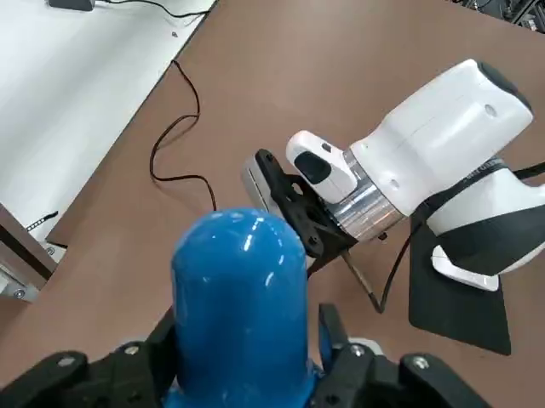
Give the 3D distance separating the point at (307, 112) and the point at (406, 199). About 43.8 cm, straight-line.
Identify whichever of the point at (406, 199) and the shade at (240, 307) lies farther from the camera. It's the point at (406, 199).
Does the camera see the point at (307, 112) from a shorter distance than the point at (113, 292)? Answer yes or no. no
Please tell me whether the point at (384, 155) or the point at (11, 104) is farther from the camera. The point at (11, 104) is further away.
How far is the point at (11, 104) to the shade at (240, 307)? 65.1 cm or so.
